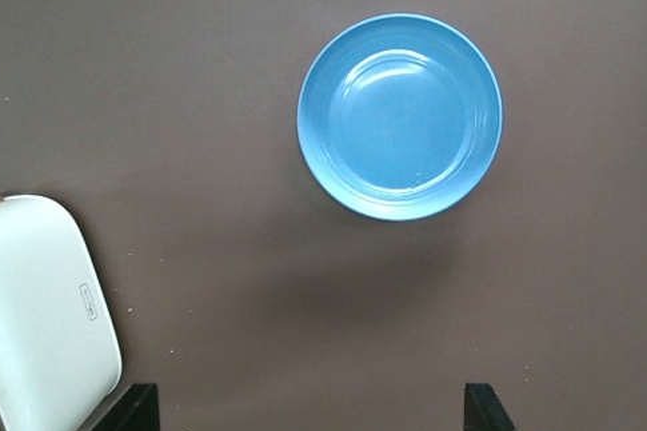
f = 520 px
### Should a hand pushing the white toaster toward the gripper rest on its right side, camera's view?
no

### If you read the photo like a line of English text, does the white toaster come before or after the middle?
before

